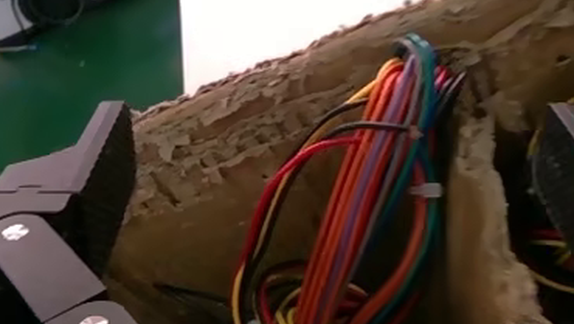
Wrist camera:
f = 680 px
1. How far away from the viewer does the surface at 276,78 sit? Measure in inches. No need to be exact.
8 in
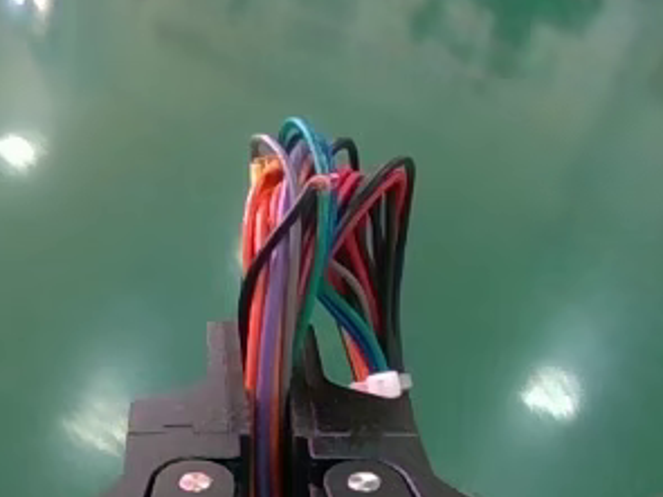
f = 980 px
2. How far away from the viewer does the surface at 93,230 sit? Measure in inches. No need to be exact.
85 in
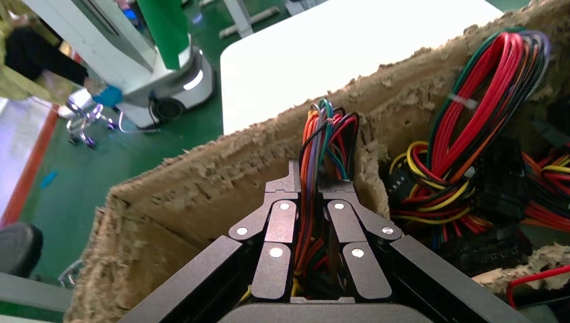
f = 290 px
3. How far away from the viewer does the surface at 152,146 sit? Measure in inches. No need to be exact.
72 in
